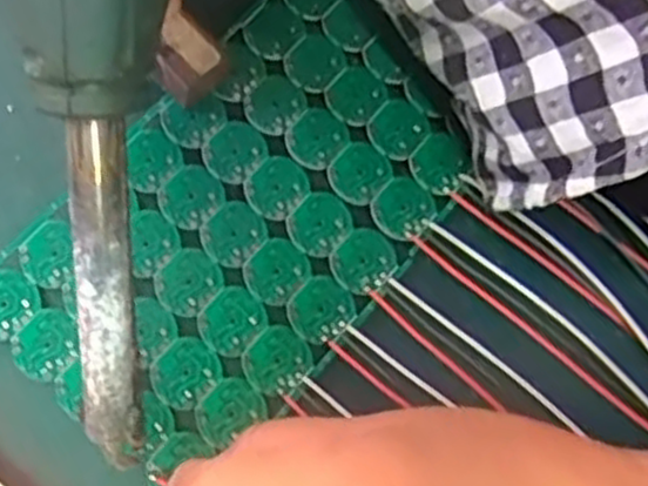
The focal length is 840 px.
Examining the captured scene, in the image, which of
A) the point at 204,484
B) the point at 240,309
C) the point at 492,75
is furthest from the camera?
the point at 240,309

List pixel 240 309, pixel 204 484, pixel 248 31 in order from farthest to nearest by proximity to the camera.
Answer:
1. pixel 248 31
2. pixel 240 309
3. pixel 204 484

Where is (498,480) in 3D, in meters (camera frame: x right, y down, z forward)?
(0.040, 0.056, 0.205)

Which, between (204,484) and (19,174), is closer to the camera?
(204,484)

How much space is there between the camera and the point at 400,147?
294 millimetres

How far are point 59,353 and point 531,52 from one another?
15.7 cm

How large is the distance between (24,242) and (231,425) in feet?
0.281

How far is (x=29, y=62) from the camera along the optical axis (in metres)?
0.179

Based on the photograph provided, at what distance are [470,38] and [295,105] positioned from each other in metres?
0.069

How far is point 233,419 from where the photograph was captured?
0.253 m

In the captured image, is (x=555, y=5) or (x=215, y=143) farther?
(x=215, y=143)

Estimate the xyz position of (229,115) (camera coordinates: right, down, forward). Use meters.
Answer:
(-0.032, -0.043, 0.284)

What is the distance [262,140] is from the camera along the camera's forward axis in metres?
0.284

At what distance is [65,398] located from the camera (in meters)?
0.241

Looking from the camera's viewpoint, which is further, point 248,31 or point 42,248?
point 248,31

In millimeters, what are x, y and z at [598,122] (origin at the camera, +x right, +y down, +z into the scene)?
(66, -29, 220)

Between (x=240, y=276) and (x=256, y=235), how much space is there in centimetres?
1.5

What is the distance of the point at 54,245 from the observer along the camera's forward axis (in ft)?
0.836

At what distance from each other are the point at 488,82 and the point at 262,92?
3.25 inches

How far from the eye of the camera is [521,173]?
253mm

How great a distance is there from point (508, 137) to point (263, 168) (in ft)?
0.264

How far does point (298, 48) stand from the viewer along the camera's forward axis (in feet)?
0.974

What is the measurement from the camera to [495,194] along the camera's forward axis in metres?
0.270
